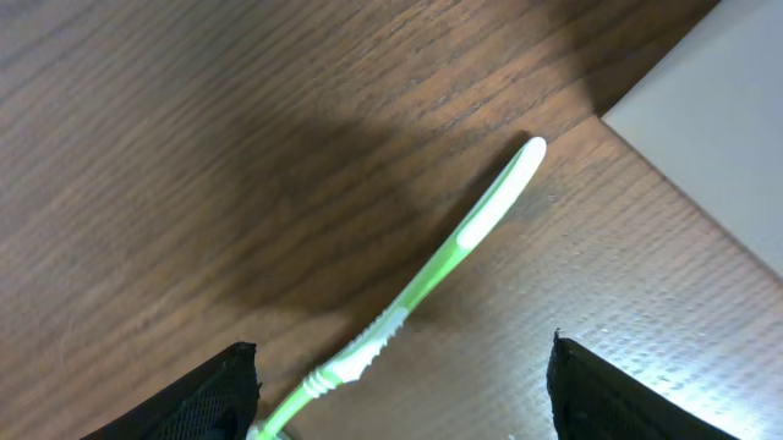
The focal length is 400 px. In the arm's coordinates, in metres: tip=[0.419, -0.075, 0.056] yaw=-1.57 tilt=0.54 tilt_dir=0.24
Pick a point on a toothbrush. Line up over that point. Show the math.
Toothbrush: at (340, 372)
Where the gripper would land: (414, 315)
Offset right in the picture: about -0.028 m
Offset up in the picture: about -0.021 m
Picture right, in the arm's axes = (cos(yaw), sin(yaw)) = (cos(-1.57), sin(-1.57)) = (0.001, -1.000)
Picture up, in the arm's axes = (-sin(yaw), cos(yaw)) = (1.000, 0.001)
Move = offset right * picture right + offset up * picture up = -0.028 * (0.001, -1.000) + (-0.021) * (1.000, 0.001) = (-0.021, 0.028) m
New position = tip + move = (0.419, -0.075) + (-0.021, 0.028) = (0.398, -0.047) m
Distance to move = sqrt((-0.021)^2 + 0.028^2) = 0.035 m
Lined up before moving (within 0.02 m)? 0.035 >= 0.02, so no
